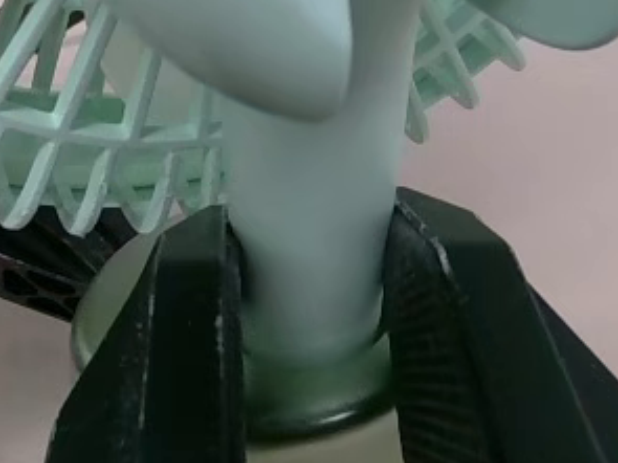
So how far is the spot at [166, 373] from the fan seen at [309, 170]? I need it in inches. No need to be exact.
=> 1 inch.
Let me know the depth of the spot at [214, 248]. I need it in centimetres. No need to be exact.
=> 8 centimetres.
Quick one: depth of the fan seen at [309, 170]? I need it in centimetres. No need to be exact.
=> 8 centimetres.
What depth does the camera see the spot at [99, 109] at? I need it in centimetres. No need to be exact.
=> 9 centimetres.
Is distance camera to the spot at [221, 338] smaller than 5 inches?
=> Yep.
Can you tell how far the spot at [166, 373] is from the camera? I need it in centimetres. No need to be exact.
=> 7 centimetres.
